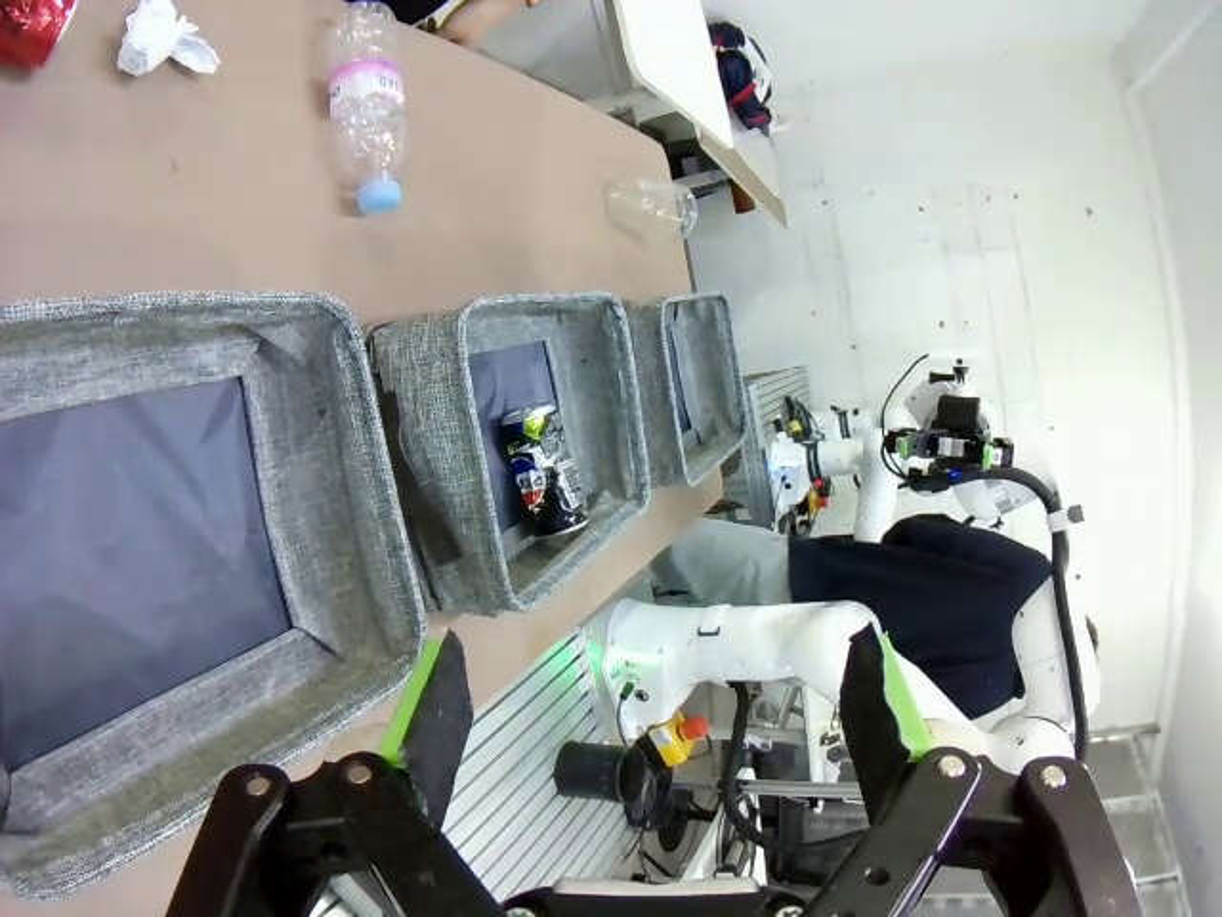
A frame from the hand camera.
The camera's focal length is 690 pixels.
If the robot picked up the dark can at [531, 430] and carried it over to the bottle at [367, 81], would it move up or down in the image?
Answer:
up
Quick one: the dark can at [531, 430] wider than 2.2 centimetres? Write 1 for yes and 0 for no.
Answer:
1
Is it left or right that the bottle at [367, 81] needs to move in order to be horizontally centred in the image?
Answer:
right
